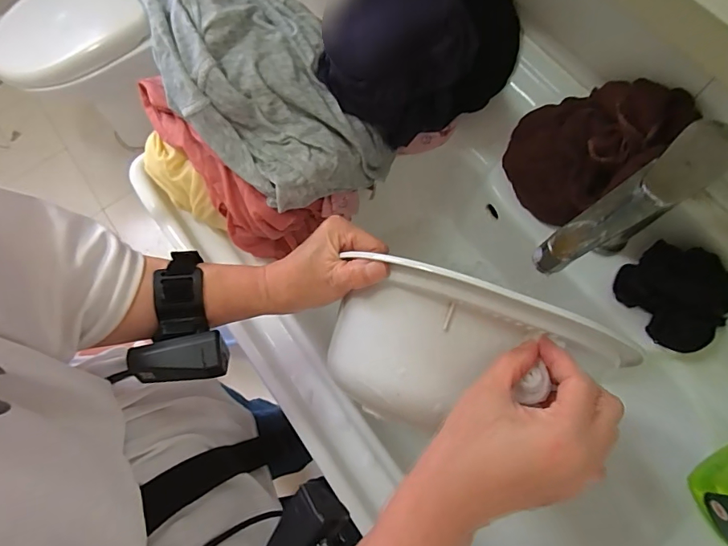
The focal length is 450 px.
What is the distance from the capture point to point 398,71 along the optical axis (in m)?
0.433

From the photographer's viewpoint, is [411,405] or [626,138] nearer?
[411,405]

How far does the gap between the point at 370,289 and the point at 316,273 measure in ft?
0.143

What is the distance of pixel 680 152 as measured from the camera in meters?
0.322

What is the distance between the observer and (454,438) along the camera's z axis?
255 mm

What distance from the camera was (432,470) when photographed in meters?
0.251

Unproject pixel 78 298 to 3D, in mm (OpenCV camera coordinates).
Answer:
(-204, 18, 319)

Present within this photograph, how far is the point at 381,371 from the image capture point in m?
0.321

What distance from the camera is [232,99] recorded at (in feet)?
1.311

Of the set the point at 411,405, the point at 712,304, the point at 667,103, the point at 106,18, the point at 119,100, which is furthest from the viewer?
the point at 119,100

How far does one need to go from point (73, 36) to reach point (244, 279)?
1165 millimetres

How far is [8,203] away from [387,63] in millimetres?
331

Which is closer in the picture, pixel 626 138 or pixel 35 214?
pixel 35 214

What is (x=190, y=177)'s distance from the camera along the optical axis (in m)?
0.482

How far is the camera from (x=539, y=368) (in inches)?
11.40

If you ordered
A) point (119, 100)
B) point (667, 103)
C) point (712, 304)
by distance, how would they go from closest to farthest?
1. point (667, 103)
2. point (712, 304)
3. point (119, 100)

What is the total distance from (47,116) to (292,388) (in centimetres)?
163.0

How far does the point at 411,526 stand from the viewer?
24.1 cm

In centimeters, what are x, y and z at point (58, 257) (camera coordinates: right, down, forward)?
(-21.3, -1.1, 31.1)

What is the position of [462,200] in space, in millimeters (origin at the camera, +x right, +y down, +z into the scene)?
(126, -93, 572)

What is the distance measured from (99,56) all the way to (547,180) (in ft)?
3.802

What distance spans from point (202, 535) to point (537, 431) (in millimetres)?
251

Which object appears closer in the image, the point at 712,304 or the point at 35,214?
the point at 35,214
